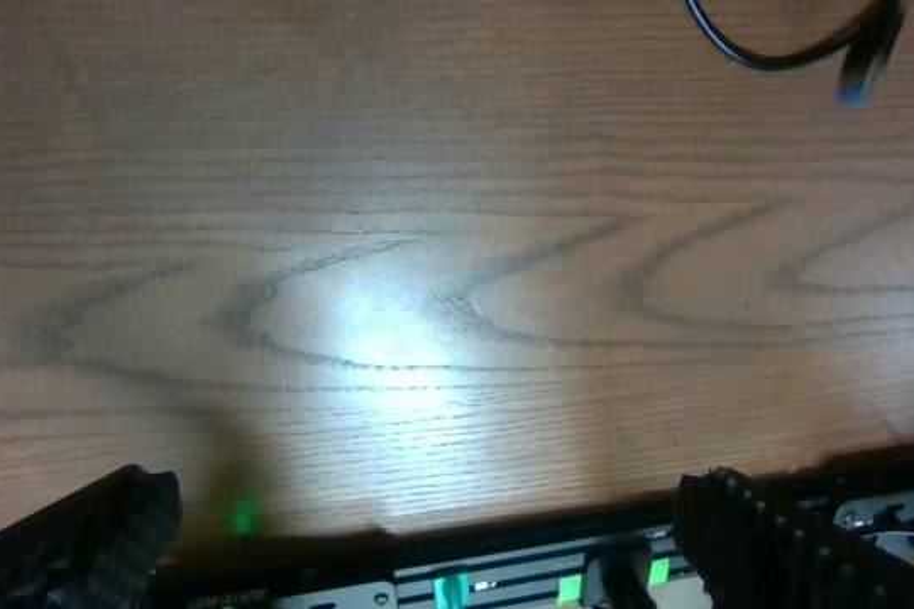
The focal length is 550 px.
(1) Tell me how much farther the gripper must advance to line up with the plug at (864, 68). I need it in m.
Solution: 0.219 m from the fingertips.
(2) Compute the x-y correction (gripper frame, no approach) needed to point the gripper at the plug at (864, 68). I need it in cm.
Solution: Move the gripper 21.2 cm right and 5.9 cm up.
